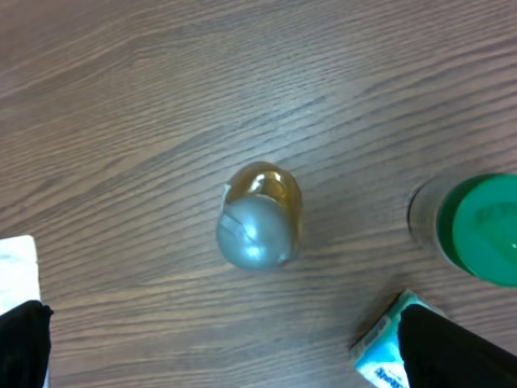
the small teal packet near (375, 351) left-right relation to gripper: Right.
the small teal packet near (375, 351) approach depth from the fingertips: 12 centimetres.
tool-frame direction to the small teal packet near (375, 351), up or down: Down.
